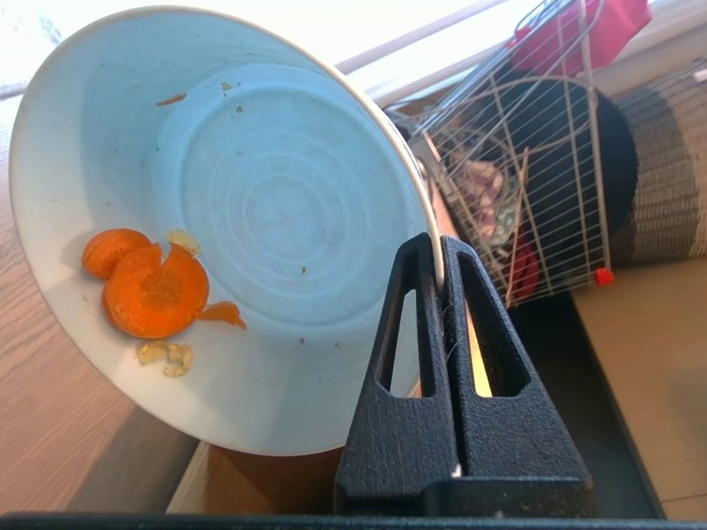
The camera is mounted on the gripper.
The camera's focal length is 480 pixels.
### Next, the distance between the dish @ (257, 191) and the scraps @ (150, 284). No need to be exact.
50 mm.

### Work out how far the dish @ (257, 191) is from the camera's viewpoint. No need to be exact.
178 mm.

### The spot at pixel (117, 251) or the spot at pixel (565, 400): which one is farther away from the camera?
The spot at pixel (565, 400).

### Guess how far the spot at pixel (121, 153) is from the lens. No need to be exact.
167 mm.

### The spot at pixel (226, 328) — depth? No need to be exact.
192 mm.

